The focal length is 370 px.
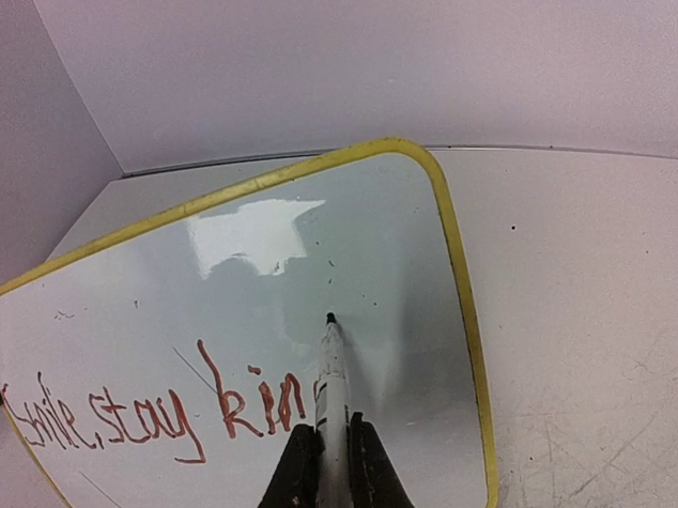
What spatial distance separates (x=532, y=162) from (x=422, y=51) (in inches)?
7.85

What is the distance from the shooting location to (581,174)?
0.387m

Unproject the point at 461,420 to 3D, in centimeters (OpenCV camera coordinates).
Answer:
(5.2, 7.0, 13.8)

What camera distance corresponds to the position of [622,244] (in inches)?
11.93

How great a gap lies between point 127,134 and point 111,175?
12.3cm

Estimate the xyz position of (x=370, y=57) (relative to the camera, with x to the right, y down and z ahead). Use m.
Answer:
(0.043, -0.263, 0.446)

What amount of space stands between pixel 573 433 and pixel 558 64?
427 millimetres

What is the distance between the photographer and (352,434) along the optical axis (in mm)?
82

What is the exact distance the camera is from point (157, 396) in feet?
0.495

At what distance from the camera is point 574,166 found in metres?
0.399

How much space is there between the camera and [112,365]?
150 millimetres

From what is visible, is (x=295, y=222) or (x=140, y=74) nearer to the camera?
(x=295, y=222)

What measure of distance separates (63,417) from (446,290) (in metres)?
0.223

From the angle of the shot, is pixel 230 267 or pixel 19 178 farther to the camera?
pixel 19 178

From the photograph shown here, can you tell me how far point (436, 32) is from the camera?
15.65 inches

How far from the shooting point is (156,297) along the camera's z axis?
0.139 meters

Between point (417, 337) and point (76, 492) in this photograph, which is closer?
point (417, 337)

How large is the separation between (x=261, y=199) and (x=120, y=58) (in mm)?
617

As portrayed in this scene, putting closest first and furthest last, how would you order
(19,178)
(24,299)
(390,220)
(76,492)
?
(390,220) → (24,299) → (76,492) → (19,178)

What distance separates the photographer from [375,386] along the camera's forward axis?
5.47 inches

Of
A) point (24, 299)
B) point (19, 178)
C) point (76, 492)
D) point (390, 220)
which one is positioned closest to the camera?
point (390, 220)

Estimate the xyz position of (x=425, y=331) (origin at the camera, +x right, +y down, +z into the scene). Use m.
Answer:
(0.032, 0.029, 0.133)

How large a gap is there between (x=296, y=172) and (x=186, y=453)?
147 millimetres
